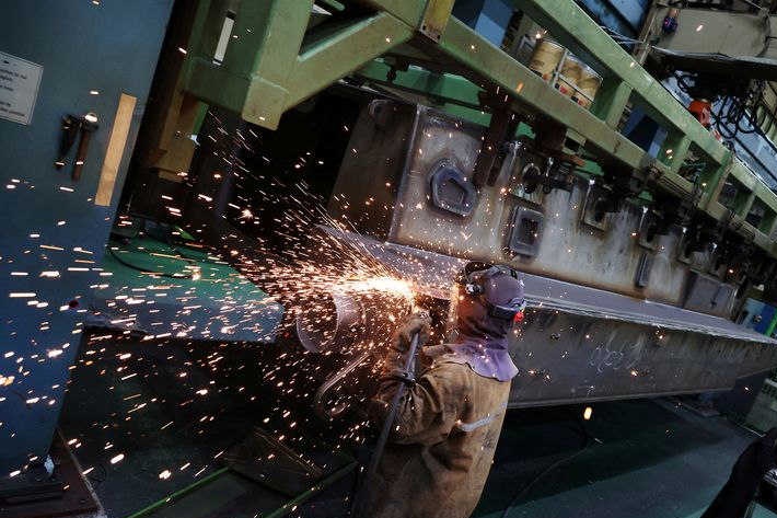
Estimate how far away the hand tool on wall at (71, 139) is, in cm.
194.3
